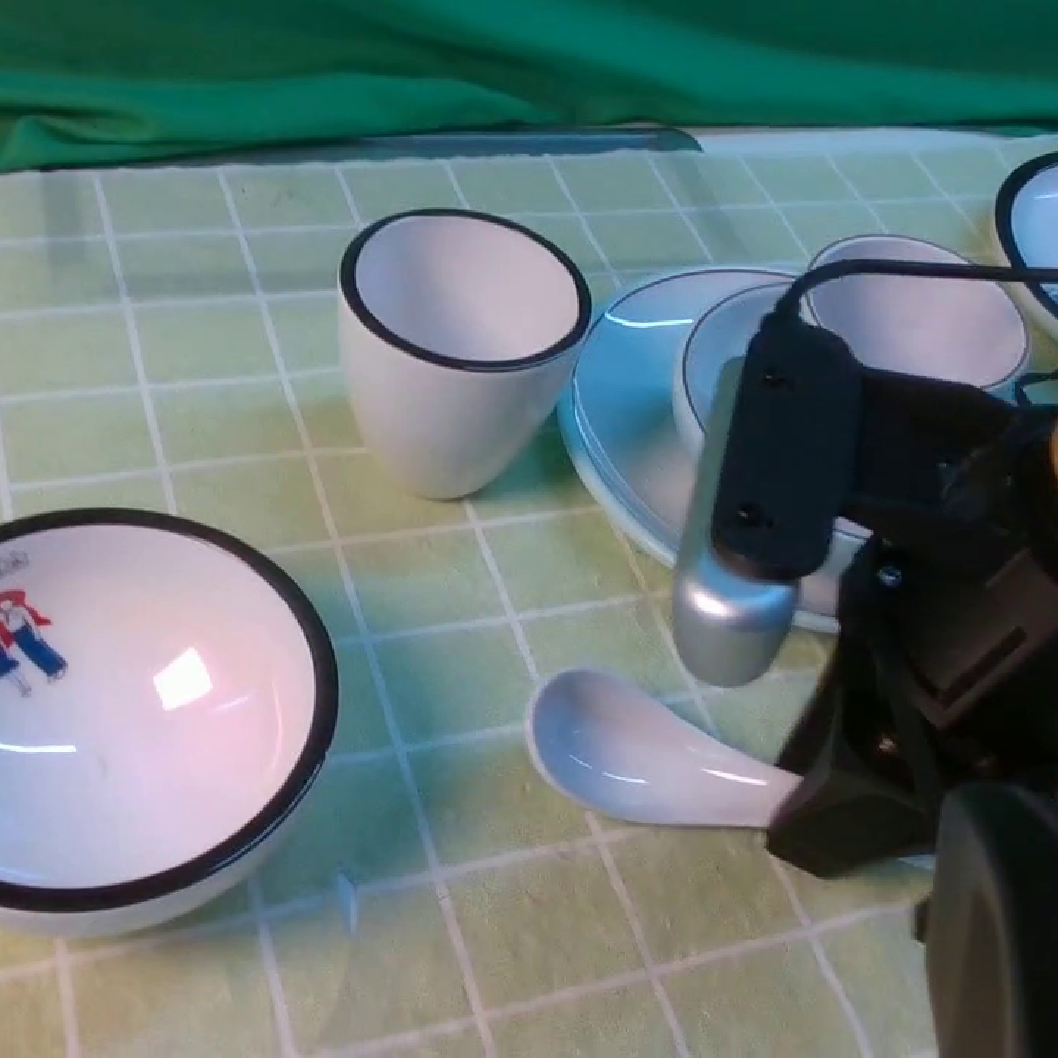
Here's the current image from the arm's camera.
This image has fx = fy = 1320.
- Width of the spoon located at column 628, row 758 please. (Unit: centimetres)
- Approximately 3.3 cm.
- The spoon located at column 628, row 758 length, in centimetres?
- I'd put the spoon located at column 628, row 758 at 7.3 cm.
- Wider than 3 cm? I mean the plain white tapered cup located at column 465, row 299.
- yes
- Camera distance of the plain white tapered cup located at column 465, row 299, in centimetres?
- The depth is 43.4 cm.
